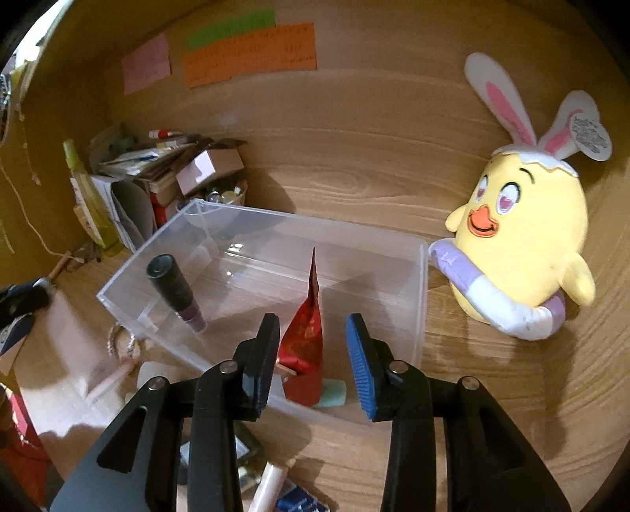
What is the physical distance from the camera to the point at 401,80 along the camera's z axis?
7.80 inches

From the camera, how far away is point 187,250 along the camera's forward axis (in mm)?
263

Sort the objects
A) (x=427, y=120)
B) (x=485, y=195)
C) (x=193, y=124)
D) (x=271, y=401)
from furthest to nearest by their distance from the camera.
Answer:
1. (x=193, y=124)
2. (x=427, y=120)
3. (x=485, y=195)
4. (x=271, y=401)

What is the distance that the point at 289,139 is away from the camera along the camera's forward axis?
29.3 centimetres

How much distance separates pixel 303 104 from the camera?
10.00 inches

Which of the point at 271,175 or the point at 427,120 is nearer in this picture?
the point at 427,120

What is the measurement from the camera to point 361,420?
0.157 metres

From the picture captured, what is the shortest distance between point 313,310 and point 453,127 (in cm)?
25.0

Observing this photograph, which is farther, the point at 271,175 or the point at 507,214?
the point at 271,175

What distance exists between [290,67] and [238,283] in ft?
0.883

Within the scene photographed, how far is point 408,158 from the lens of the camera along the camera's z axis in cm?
25.9

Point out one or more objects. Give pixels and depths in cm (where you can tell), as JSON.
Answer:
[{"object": "red packet", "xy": [301, 343], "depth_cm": 13.8}, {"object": "clear box", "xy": [421, 299]}]

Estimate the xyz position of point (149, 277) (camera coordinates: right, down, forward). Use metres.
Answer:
(-0.119, 0.012, 0.151)

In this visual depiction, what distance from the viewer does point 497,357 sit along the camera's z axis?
0.179 metres

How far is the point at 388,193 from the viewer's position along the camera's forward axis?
29.9 cm

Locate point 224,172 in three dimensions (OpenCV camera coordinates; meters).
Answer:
(-0.115, -0.119, 0.296)

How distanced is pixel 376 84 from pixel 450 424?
0.296 meters

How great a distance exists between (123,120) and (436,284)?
2.072ft
